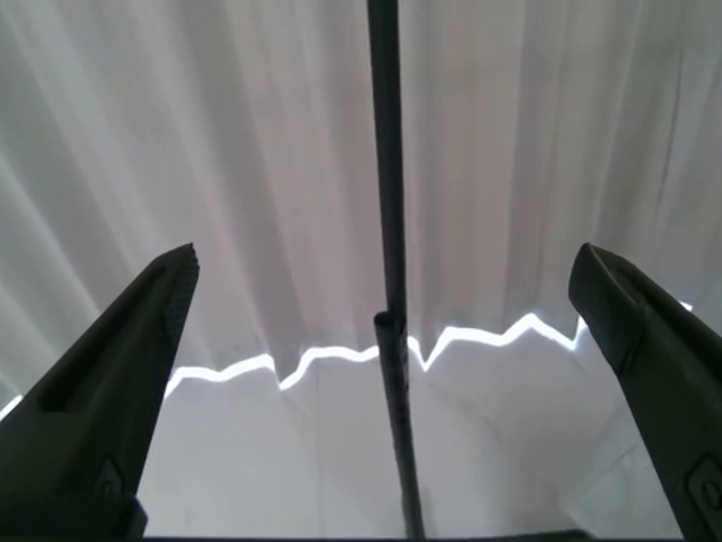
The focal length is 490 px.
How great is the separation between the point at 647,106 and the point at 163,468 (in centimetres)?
142.5

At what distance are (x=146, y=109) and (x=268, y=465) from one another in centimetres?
87.5

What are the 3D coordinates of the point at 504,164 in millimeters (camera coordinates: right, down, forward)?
(320, -236, 1106)

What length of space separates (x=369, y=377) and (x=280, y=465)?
0.33m

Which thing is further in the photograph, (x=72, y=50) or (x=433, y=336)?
(x=433, y=336)

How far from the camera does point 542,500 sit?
108.7 cm

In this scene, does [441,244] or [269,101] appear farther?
[441,244]

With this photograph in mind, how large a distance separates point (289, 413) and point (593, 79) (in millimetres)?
1069

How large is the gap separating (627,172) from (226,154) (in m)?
0.91

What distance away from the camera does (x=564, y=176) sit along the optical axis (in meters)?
1.15

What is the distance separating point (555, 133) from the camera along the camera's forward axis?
3.547ft

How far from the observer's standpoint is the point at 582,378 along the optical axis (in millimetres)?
1305

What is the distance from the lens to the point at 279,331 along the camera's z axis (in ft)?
4.42

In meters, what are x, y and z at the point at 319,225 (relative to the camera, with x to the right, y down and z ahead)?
(-0.103, -0.109, 1.189)

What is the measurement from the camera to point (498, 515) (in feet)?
3.52

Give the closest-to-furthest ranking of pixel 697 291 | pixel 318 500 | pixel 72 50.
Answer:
pixel 72 50 < pixel 318 500 < pixel 697 291

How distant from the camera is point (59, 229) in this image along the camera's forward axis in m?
1.13

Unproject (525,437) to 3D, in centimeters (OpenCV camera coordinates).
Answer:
(40.2, 41.0, 120.4)

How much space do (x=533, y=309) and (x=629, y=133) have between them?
549mm

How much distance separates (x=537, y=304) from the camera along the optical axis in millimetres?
1417

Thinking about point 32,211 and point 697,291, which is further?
point 697,291

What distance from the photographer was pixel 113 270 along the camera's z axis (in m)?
1.22

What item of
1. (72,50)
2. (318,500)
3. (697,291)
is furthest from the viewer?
(697,291)
